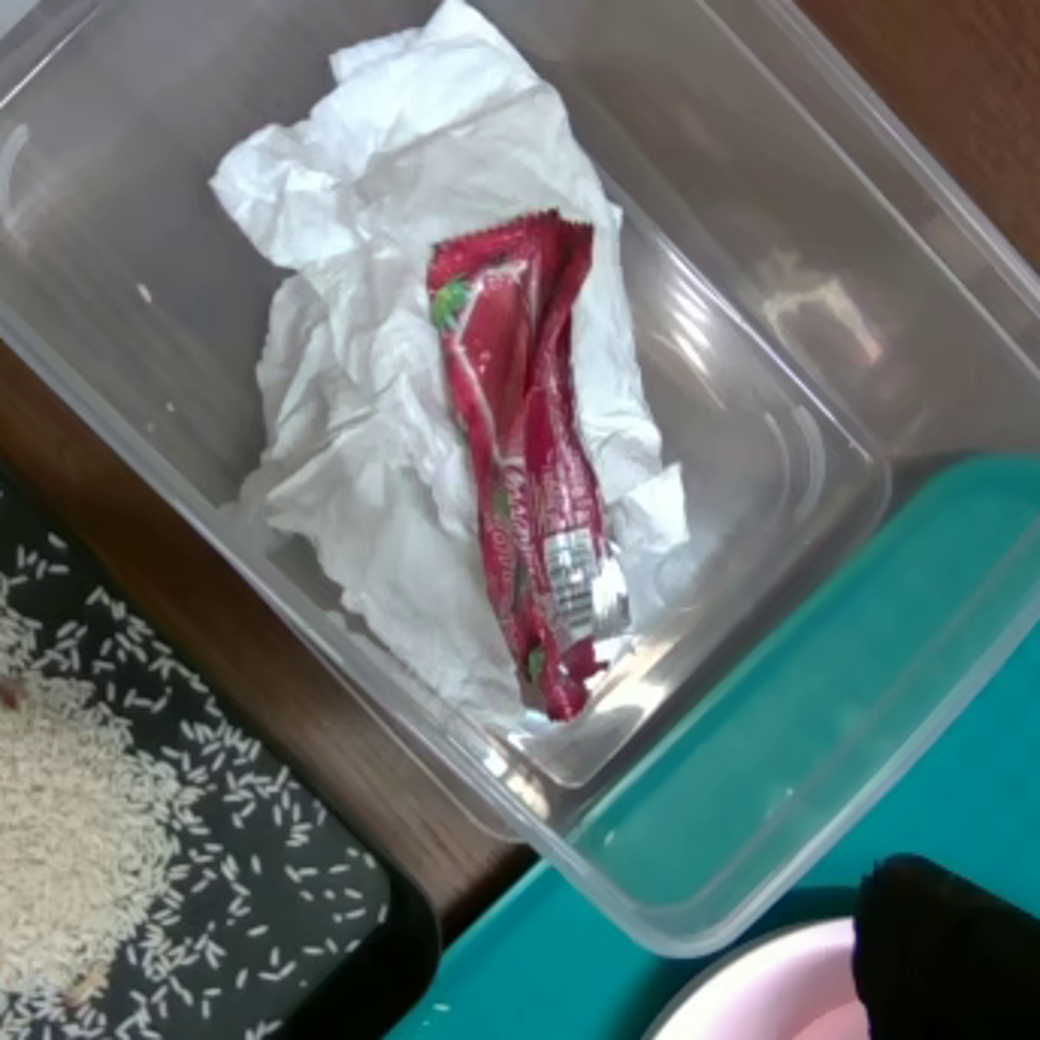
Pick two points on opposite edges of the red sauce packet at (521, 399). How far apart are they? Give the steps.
Actual span: about 13.5 cm
Endpoints: (506, 225), (549, 713)
Apparent span = sqrt((549 - 506)^2 + (713 - 225)^2) = 490 px
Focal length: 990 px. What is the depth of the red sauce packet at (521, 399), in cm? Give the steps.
Distance = focal length * actual span / apparent span = 990 * 13.5 / 490 = 27.3 cm
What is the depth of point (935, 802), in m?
0.347
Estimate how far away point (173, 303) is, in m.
0.315
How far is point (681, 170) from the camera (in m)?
0.321
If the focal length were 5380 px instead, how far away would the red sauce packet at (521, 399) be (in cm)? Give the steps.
Distance = focal length * actual span / apparent span = 5380 * 13.5 / 490 = 148.2 cm
